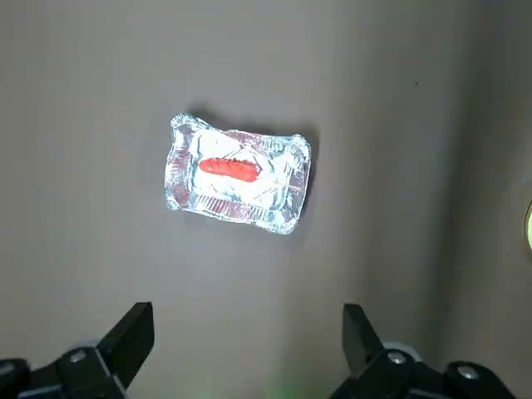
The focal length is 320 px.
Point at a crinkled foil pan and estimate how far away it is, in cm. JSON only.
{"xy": [293, 194], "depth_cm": 52.6}
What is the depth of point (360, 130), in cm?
52.5
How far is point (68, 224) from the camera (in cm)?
60.4
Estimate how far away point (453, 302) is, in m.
0.569
